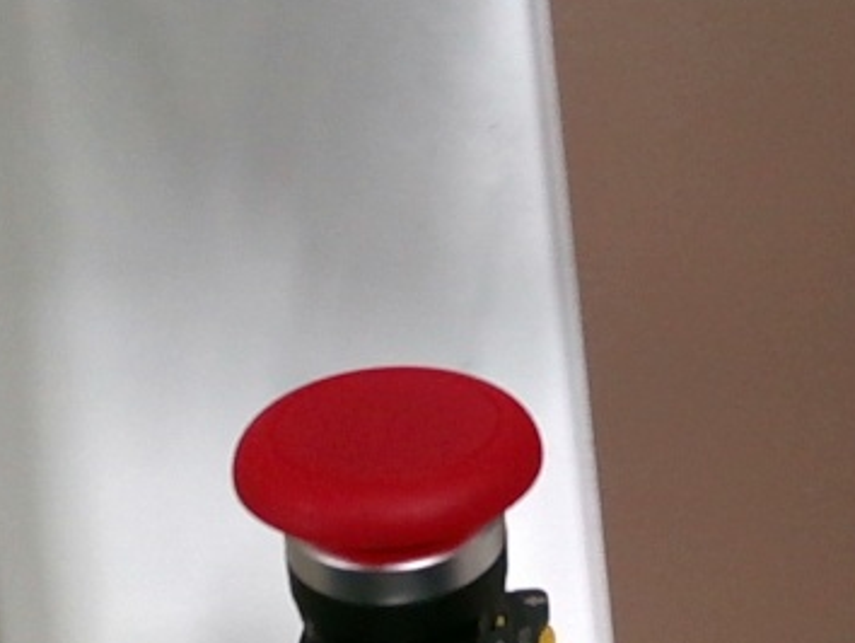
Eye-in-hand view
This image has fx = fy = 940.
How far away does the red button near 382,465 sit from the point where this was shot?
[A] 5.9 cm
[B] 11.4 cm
B
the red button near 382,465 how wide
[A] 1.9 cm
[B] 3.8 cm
B
